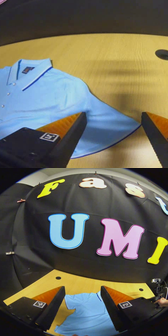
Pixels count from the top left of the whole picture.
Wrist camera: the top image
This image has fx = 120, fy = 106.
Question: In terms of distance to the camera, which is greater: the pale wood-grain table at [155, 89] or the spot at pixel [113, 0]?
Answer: The spot at pixel [113, 0] is further away.

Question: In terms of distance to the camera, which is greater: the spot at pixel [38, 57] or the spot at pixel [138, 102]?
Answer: The spot at pixel [38, 57] is further away.

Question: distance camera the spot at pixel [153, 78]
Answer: It's about 8.9 inches away.

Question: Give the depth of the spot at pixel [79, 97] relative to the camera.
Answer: Maybe 9.1 inches.

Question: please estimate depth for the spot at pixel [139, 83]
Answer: 9.0 inches.

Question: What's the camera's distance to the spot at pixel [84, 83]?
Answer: It's 9.8 inches away.

